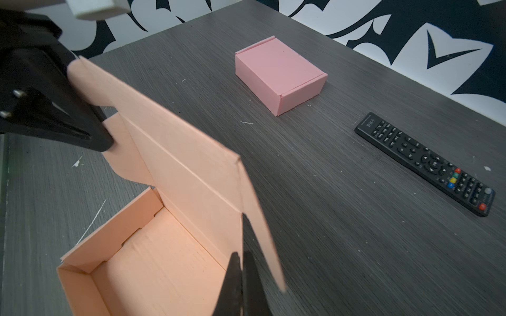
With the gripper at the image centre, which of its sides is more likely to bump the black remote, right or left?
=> Right
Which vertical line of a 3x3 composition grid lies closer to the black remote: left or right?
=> Right
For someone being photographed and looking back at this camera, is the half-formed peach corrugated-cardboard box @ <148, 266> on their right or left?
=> Right
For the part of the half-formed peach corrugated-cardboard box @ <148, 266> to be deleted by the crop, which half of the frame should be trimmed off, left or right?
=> Left
